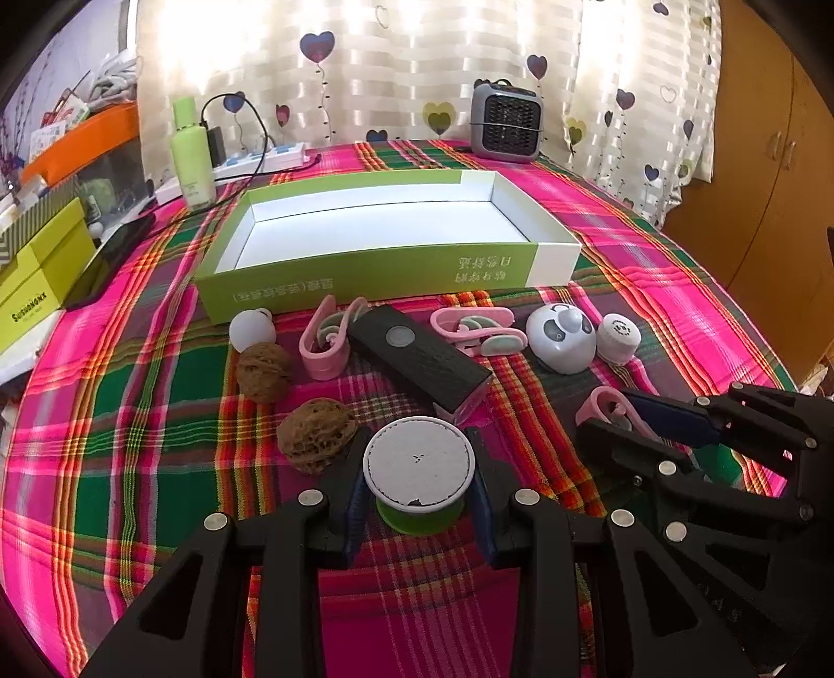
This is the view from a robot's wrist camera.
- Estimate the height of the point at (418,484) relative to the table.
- It's 32 mm up.
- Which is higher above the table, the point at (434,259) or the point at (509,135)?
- The point at (509,135) is higher.
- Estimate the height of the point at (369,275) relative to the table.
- It's 20 mm up.
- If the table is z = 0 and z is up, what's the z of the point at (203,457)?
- It's 0 mm up.
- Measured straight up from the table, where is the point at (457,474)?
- Its height is 32 mm.
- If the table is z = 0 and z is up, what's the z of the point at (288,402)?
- It's 0 mm up.
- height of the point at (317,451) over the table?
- Its height is 18 mm.
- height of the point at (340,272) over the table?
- It's 24 mm up.
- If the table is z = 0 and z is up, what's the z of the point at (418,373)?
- It's 20 mm up.
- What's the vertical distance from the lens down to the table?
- It's 122 mm up.
